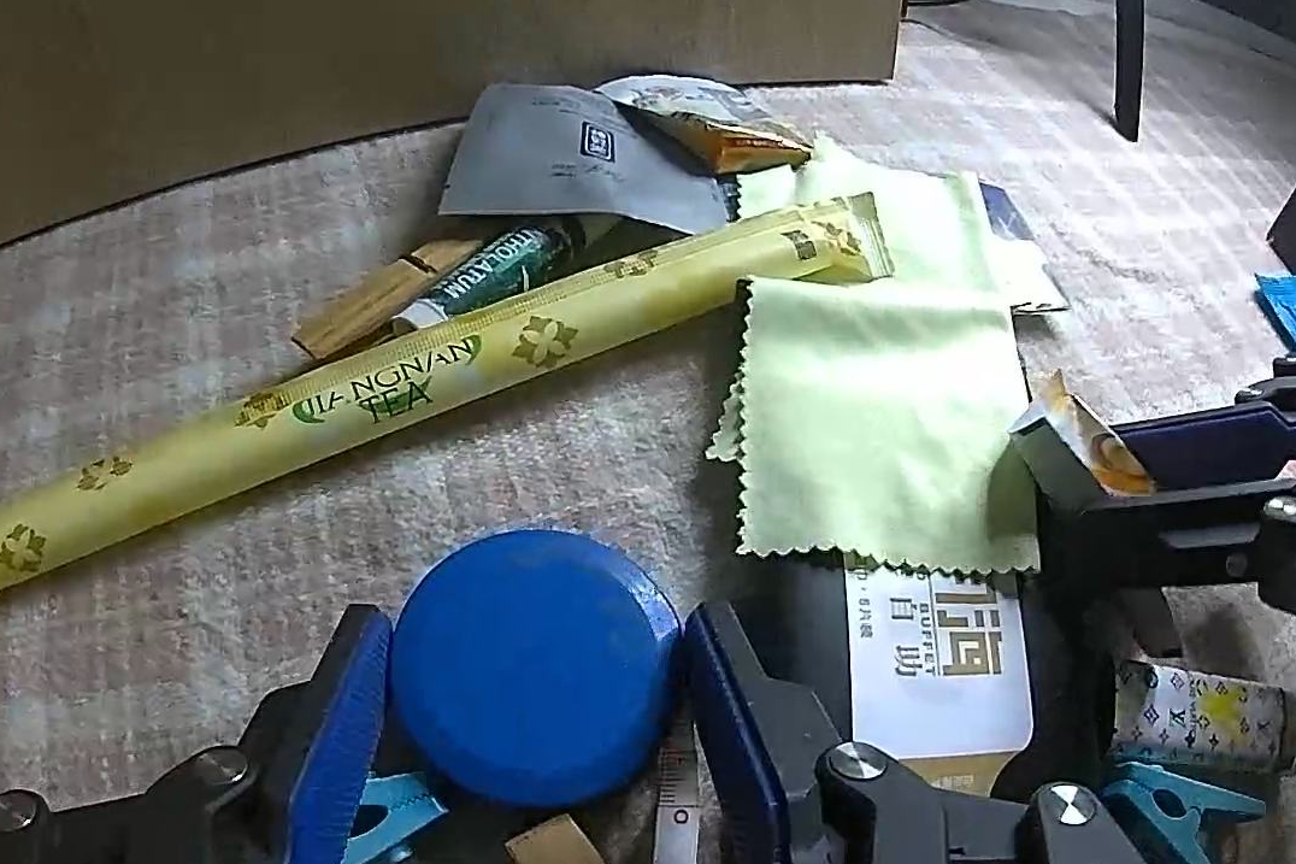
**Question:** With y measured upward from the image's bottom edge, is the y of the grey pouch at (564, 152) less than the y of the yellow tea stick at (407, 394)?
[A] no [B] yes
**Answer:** A

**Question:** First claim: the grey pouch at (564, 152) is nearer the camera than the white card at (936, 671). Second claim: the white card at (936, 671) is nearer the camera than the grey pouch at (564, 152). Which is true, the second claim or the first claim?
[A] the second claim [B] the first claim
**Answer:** A

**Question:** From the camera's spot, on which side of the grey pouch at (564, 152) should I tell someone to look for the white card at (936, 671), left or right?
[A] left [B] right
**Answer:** B

